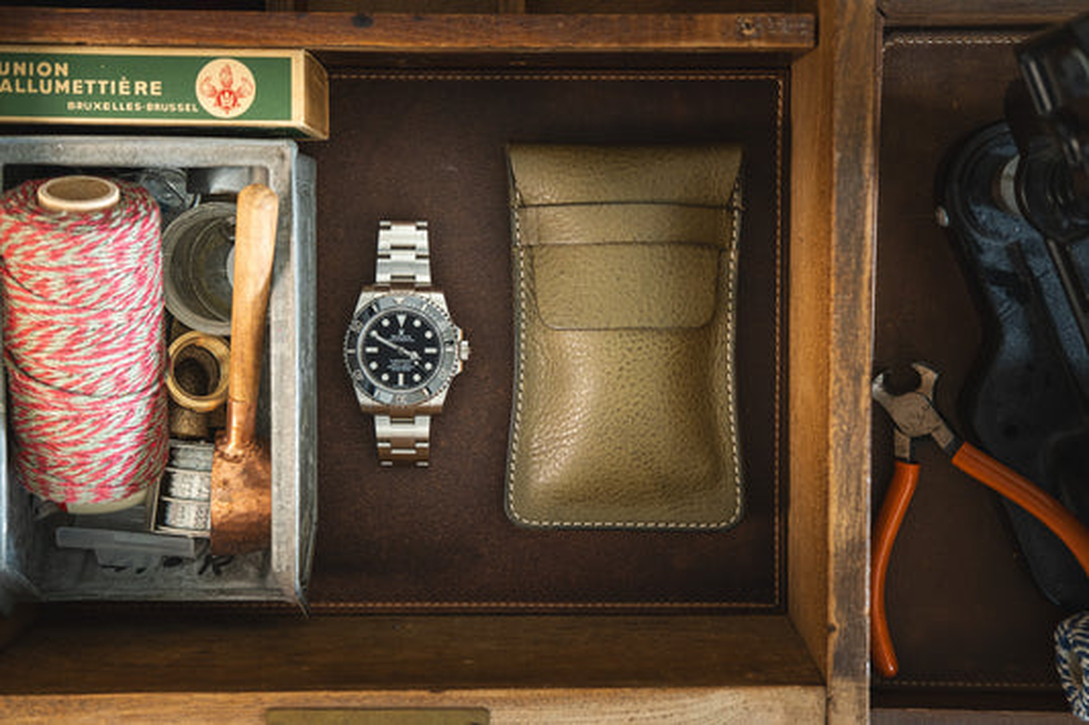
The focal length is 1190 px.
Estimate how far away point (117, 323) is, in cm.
37.5
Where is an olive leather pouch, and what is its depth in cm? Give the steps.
Position in the image: (626, 337)
Endpoints: (622, 525), (626, 150)
Size in the image = sqrt((626 - 622)^2 + (525 - 150)^2) = 375 px
Real size ≈ 13.6 cm
Distance = focal length * real size / size in the image = 1190 * 13.6 / 375 = 43.2 cm
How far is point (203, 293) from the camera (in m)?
0.421
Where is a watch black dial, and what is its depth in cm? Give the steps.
Position in the image: (399, 350)
Endpoints: (362, 333), (438, 368)
Size in the image = sqrt((438 - 362)^2 + (368 - 333)^2) = 84 px
Real size ≈ 3.0 cm
Distance = focal length * real size / size in the image = 1190 * 3.0 / 84 = 42.5 cm
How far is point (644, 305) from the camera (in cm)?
42.3
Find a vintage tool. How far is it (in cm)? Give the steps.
Position in the image: (244, 384)
Endpoints: (235, 552), (256, 184)
Size in the image = sqrt((256 - 235)^2 + (552 - 184)^2) = 369 px
Real size ≈ 12.3 cm
Distance = focal length * real size / size in the image = 1190 * 12.3 / 369 = 39.7 cm
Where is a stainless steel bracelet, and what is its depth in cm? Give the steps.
Position in the image: (415, 276)
Endpoints: (403, 223), (403, 462)
Size in the image = 462 - 223 = 239 px
Real size ≈ 8.7 cm
Distance = focal length * real size / size in the image = 1190 * 8.7 / 239 = 43.3 cm
